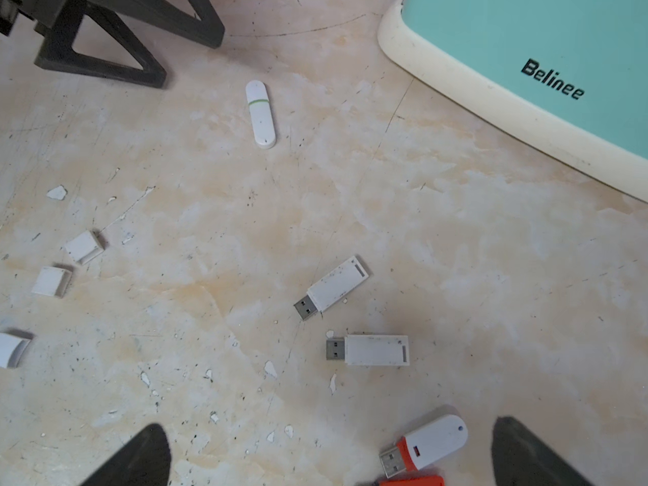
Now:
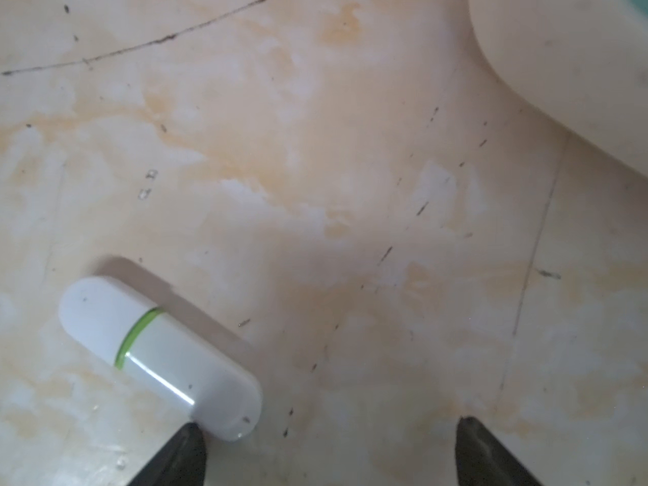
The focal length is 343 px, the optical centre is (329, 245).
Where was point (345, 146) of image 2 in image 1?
[335, 70]
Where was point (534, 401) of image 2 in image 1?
[390, 152]
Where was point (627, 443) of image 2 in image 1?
[424, 172]
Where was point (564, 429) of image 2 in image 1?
[401, 163]
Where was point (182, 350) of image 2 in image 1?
[271, 109]
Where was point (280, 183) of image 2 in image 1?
[312, 76]
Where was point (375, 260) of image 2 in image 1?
[340, 102]
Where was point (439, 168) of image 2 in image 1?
[366, 81]
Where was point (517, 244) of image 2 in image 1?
[390, 106]
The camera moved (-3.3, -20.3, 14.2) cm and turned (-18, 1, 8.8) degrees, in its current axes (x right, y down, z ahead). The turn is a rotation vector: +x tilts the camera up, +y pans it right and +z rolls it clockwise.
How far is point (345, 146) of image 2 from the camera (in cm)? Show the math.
Same point in image 1: (335, 70)
Lens distortion: small, but non-square pixels can throw off triangulation
Depth ~ 10.3 cm
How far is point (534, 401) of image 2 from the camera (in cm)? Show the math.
Same point in image 1: (390, 152)
Lens distortion: small, but non-square pixels can throw off triangulation
Depth ~ 10.2 cm
